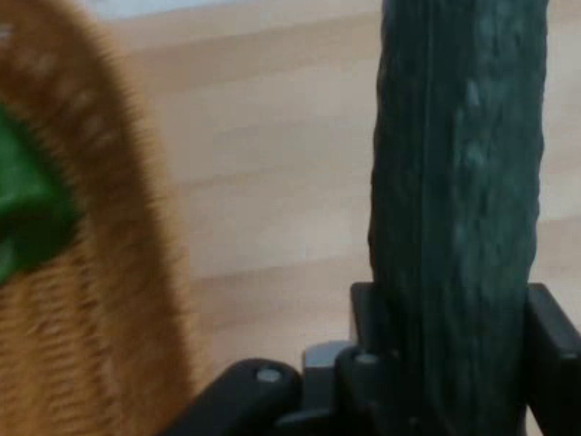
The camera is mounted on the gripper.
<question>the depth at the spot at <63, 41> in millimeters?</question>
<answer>around 377 mm</answer>
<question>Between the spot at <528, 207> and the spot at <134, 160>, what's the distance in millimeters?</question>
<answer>around 230 mm</answer>
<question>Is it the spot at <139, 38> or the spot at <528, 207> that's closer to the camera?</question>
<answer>the spot at <528, 207></answer>
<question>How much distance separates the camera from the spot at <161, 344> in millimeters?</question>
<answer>around 359 mm</answer>
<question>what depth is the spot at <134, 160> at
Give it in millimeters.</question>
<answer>around 361 mm</answer>
